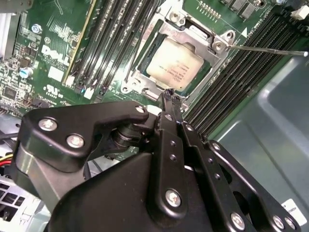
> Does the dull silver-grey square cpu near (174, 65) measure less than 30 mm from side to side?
no
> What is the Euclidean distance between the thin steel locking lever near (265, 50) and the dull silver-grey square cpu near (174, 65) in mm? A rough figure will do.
73 mm
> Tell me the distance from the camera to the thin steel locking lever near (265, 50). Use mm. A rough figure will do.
128 mm
